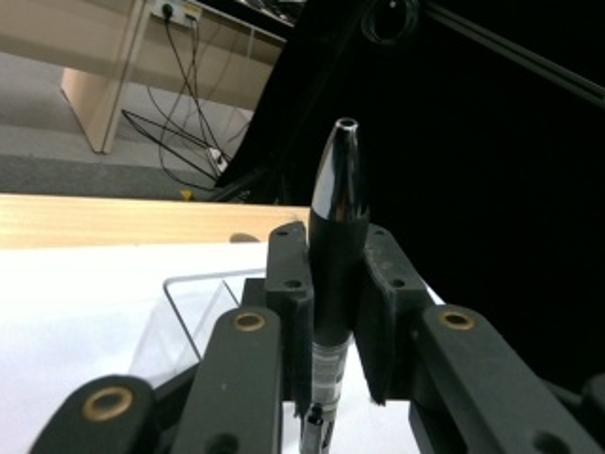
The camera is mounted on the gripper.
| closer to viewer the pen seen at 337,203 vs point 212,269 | the pen seen at 337,203 |
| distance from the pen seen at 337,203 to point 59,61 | 165.8cm |
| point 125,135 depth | 190.3cm |
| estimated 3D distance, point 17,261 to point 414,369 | 32.8cm |
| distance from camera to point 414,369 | 7.6cm |
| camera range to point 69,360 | 26.5cm |
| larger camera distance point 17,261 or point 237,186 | point 237,186 |
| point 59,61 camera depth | 139.1cm |
